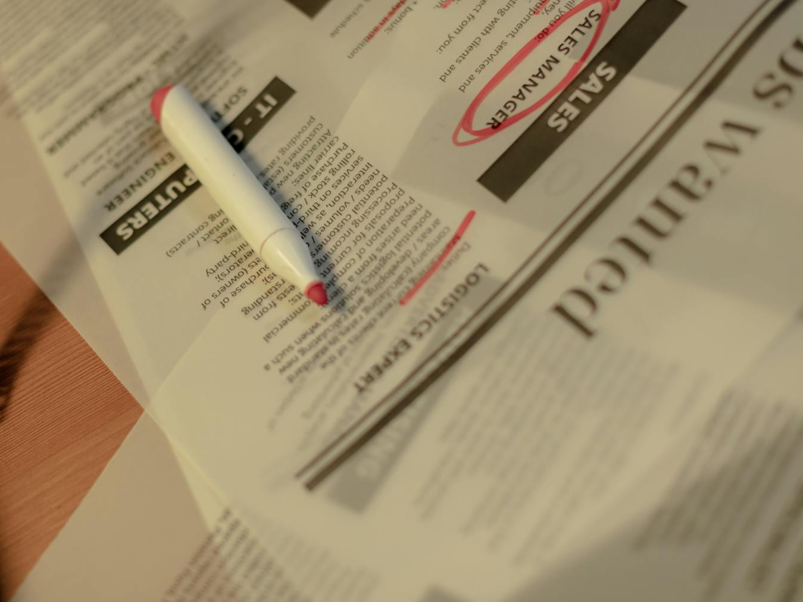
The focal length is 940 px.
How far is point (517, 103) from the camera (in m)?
0.393
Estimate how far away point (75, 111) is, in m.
0.458
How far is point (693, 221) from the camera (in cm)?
35.2
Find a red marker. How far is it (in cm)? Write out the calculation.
Pixel: (236, 189)
Edge pixels: (158, 90), (325, 303)
Apparent size = √((325 − 158)² + (303 − 90)²) = 271 px
True size ≈ 11.5 cm
Depth = focal length × true size ÷ apparent size = 940 × 11.5 ÷ 271 = 39.9 cm
